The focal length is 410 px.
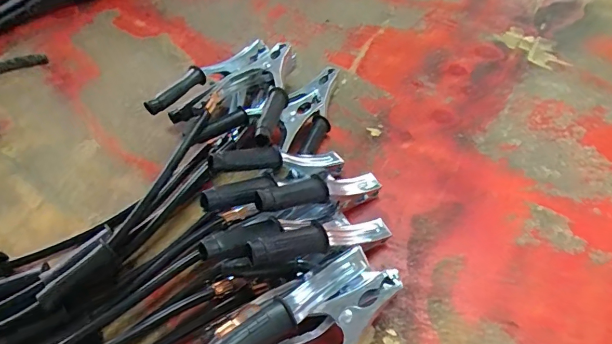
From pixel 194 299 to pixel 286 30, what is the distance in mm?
387

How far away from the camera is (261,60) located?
428 millimetres

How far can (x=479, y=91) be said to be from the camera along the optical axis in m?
0.497

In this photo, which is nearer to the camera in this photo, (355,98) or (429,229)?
(429,229)

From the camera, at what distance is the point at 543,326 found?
331mm

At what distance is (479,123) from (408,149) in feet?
0.300

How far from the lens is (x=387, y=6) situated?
0.610 metres

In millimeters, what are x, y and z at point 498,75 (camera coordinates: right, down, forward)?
(239, -120, 511)

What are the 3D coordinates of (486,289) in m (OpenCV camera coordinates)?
(0.154, 0.100, 0.350)

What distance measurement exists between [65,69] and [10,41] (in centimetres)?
11.1

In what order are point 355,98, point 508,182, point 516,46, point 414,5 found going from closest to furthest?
point 508,182 < point 355,98 < point 516,46 < point 414,5

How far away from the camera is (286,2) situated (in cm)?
61.9

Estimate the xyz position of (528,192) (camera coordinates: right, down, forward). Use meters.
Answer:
(0.221, 0.020, 0.410)

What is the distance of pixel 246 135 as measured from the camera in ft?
1.409

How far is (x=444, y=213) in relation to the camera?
1.295ft

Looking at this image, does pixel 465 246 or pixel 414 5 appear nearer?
pixel 465 246

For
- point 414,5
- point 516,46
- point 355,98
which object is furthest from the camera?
point 414,5

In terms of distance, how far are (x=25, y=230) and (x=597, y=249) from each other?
0.528m

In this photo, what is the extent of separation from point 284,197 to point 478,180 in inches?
8.61

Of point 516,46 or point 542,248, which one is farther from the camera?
point 516,46

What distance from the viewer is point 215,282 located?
1.126ft

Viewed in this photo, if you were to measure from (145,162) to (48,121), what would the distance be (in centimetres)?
14.9

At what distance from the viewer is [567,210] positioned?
0.397 m
